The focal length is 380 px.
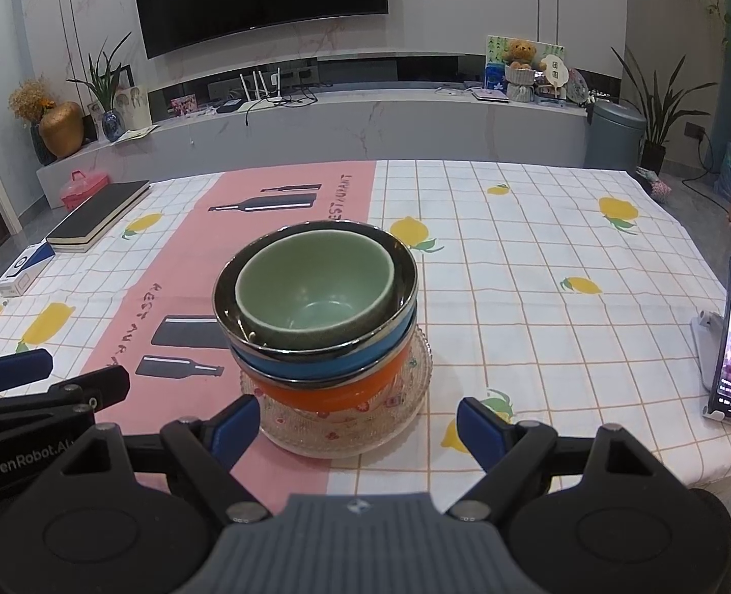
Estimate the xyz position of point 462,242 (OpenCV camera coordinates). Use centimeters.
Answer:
(11.7, -6.6, 44.7)

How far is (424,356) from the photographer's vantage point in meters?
0.295

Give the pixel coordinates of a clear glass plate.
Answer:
(407, 402)

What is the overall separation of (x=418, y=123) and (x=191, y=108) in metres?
1.204

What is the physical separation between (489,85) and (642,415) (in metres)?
1.720

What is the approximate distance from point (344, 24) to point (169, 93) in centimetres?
101.7

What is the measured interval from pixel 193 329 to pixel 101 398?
0.234 meters

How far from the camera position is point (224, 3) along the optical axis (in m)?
1.258

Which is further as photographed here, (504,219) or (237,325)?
(504,219)

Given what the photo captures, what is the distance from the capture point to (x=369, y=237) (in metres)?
0.259

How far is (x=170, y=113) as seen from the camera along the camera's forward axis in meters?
1.744

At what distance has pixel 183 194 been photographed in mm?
633

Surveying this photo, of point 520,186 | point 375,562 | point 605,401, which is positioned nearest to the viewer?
point 375,562

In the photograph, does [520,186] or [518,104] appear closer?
[520,186]

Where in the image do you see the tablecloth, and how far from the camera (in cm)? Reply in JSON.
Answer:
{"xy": [544, 275], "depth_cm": 39.6}

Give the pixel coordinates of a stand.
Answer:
[708, 352]

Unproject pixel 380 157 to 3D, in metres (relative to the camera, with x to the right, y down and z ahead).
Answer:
(0.067, -0.615, 1.608)

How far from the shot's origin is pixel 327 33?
1452mm

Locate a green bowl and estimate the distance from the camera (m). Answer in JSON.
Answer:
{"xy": [315, 294], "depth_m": 0.267}

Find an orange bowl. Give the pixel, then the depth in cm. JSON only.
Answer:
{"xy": [335, 396], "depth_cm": 21.6}

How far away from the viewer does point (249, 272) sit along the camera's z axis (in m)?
0.242

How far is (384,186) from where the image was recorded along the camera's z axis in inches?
22.54
